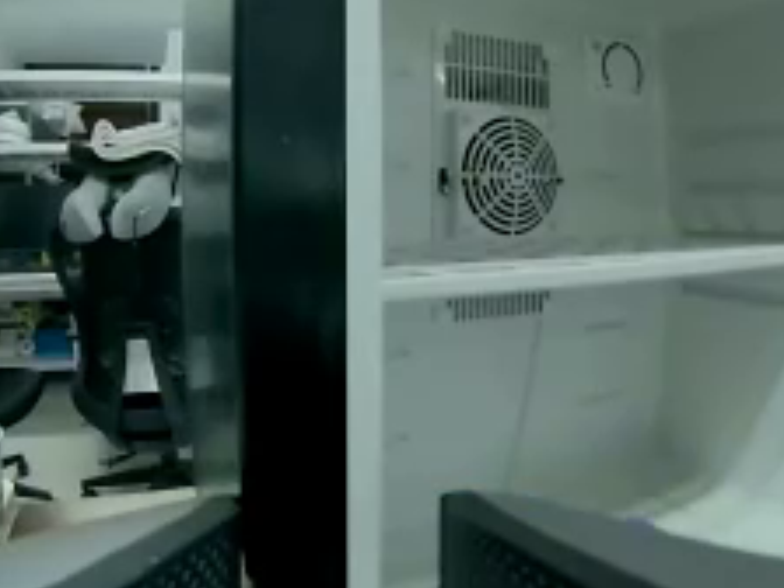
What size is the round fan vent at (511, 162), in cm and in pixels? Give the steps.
Actual size: about 8.1 cm
Opposite edges: (511, 117), (511, 236)
Size in the image = 236 - 117 = 119 px
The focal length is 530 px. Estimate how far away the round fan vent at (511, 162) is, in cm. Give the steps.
Distance from the camera = focal length * actual size / size in the image = 530 * 8.1 / 119 = 36.1 cm
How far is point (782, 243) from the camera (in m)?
0.312
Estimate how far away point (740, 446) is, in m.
0.337
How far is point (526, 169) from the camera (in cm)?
34.5
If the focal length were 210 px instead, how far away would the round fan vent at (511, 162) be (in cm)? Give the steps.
Distance from the camera = focal length * actual size / size in the image = 210 * 8.1 / 119 = 14.3 cm
